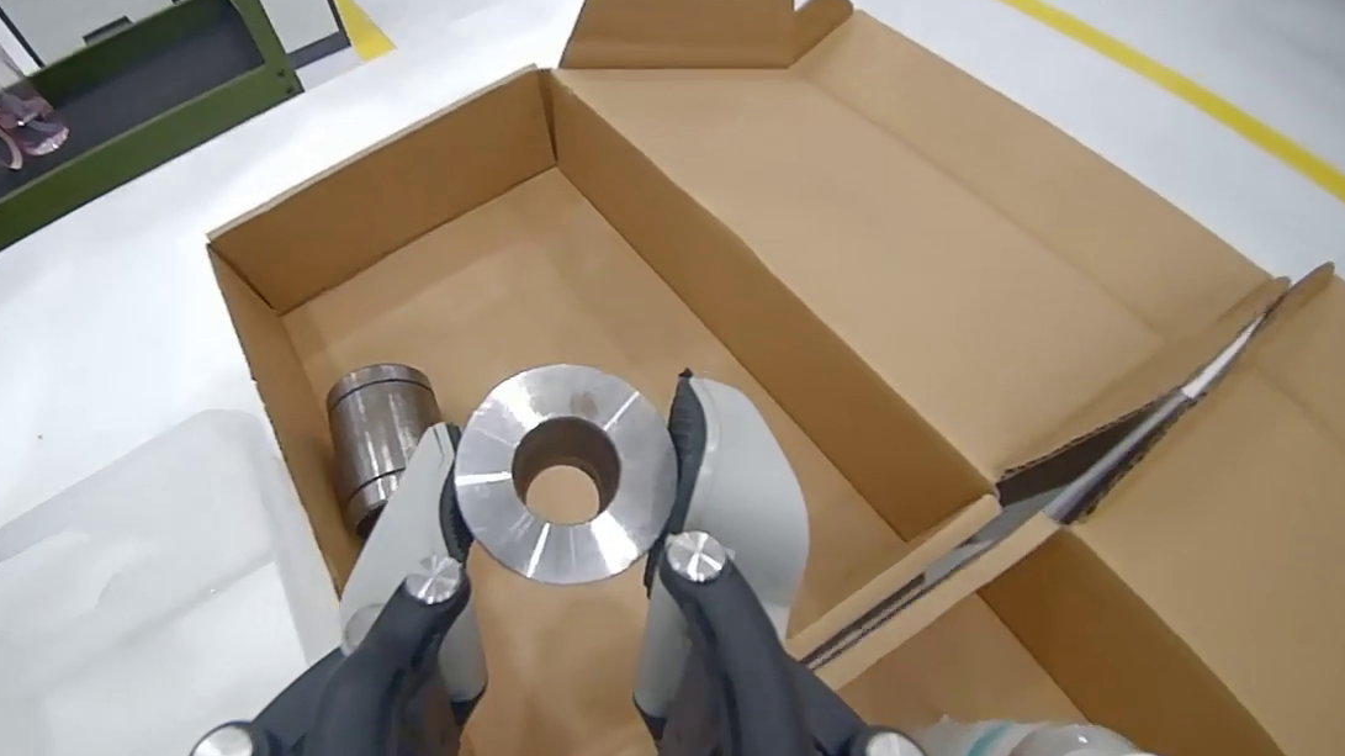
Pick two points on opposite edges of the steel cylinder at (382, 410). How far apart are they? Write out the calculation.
Real size ≈ 6.4 cm
Edges: (334, 487), (410, 367)
Apparent size = √((410 − 334)² + (487 − 367)²) = 142 px
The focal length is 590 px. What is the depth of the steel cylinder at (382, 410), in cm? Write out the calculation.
Depth = focal length × real size / apparent size = 590 × 6.4 / 142 = 26.6 cm
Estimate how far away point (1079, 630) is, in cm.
19.8
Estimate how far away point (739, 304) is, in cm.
27.9
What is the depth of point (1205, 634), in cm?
16.6
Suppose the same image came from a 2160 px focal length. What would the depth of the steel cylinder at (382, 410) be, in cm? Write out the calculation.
Depth = focal length × real size / apparent size = 2160 × 6.4 / 142 = 97.4 cm
